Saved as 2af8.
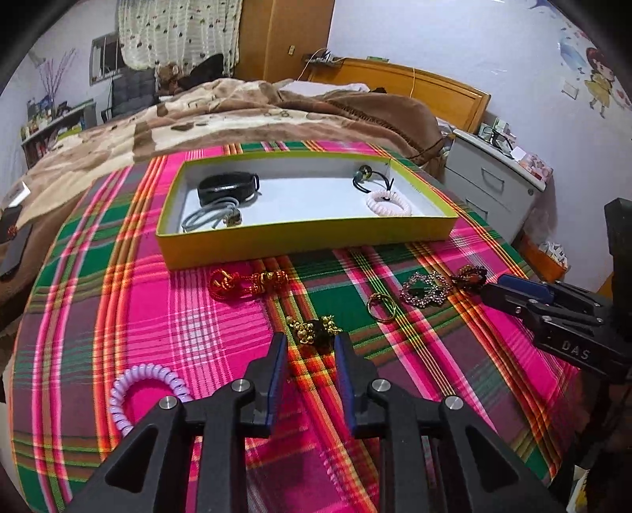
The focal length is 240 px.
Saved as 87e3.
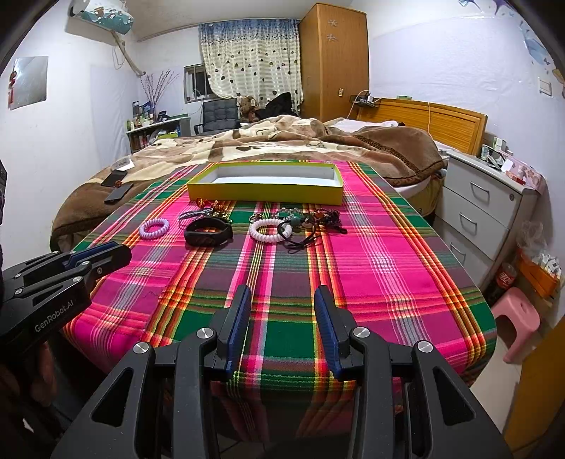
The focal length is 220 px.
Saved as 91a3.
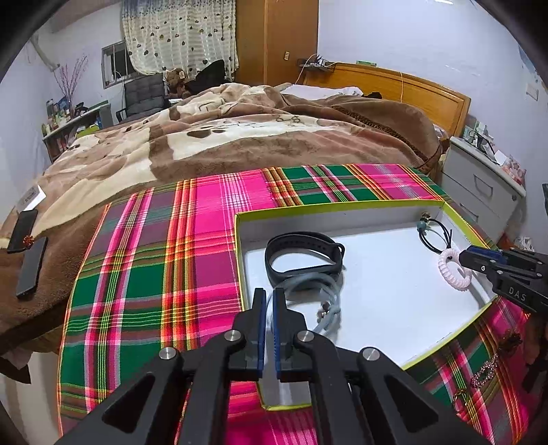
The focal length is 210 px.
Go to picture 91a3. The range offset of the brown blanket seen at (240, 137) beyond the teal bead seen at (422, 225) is 36 centimetres.
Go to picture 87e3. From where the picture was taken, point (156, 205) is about 38 centimetres away.
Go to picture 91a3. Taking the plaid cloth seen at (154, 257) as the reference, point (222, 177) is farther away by 11 centimetres.
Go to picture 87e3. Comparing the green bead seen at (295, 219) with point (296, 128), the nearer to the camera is the green bead seen at (295, 219).
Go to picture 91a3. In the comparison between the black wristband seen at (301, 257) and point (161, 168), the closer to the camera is the black wristband seen at (301, 257).
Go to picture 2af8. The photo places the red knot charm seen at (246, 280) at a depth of 16 centimetres.
